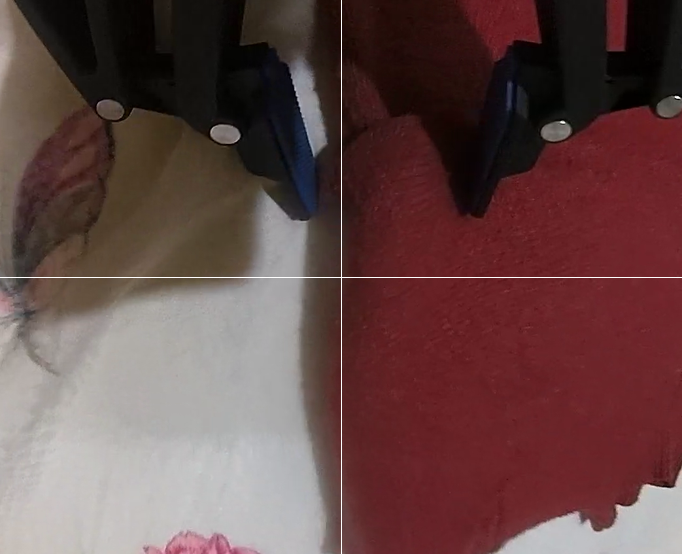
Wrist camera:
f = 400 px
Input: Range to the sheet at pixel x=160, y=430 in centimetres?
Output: The z-distance from the camera to the sheet at pixel x=160, y=430 is 11.6 cm.
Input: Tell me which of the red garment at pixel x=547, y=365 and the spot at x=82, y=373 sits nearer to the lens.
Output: From the camera's viewpoint, the closer of the red garment at pixel x=547, y=365 and the spot at x=82, y=373 is the spot at x=82, y=373.
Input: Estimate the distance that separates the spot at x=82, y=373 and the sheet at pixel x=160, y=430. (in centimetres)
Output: The vector from the spot at x=82, y=373 to the sheet at pixel x=160, y=430 has a length of 3.2 cm.
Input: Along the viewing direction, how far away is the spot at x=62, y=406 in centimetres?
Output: Relative to the camera, the spot at x=62, y=406 sits at a depth of 10.0 cm.
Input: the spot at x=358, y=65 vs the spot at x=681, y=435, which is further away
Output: Of the spot at x=358, y=65 and the spot at x=681, y=435, the more distant from the viewpoint is the spot at x=681, y=435.
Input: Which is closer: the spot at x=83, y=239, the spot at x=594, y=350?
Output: The nearer to the camera, of the spot at x=83, y=239 and the spot at x=594, y=350, is the spot at x=83, y=239.
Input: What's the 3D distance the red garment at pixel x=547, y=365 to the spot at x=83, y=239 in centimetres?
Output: The straight-line distance between the red garment at pixel x=547, y=365 and the spot at x=83, y=239 is 17.4 cm.
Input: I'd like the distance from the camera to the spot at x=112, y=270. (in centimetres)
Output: The spot at x=112, y=270 lies at roughly 9.8 cm from the camera.
